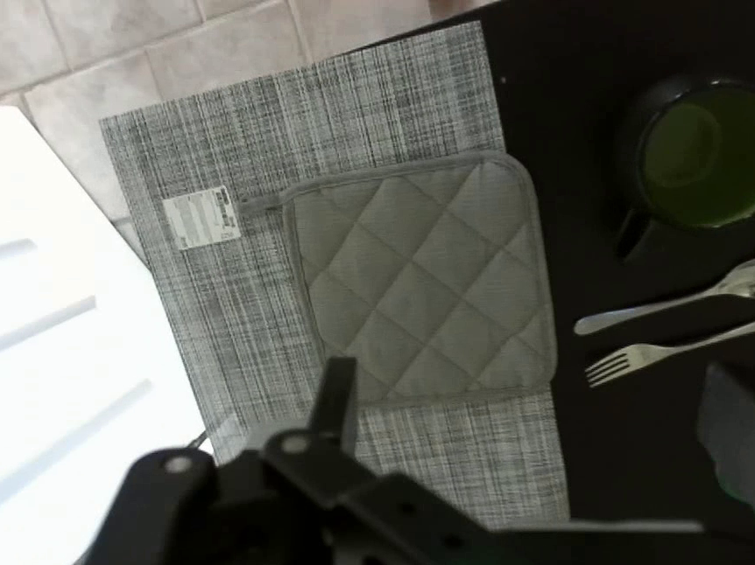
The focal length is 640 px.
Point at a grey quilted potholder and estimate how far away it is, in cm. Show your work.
Location: (412, 234)
Edge pixels: (303, 303), (545, 264)
Apparent size = √((545 − 303)² + (303 − 264)²) = 245 px
Actual size ≈ 20.6 cm
Distance = focal length × actual size ÷ apparent size = 640 × 20.6 ÷ 245 = 53.8 cm
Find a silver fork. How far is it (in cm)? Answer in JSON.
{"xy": [638, 355], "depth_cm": 52.9}
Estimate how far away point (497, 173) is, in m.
0.497
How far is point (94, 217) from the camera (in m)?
1.317
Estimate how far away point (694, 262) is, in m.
0.497
